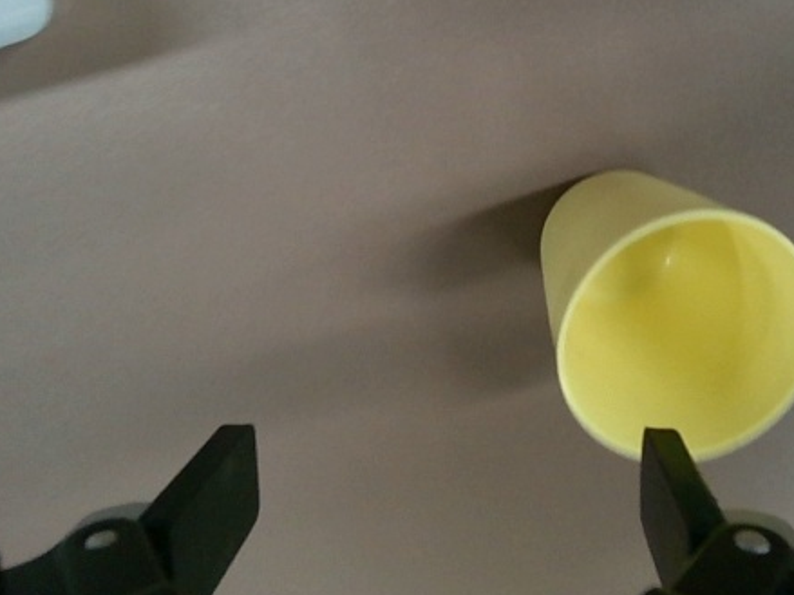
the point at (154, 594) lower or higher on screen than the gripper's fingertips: lower
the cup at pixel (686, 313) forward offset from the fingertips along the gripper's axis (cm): 9
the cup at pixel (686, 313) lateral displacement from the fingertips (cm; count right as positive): 8
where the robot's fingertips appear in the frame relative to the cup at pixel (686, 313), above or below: below
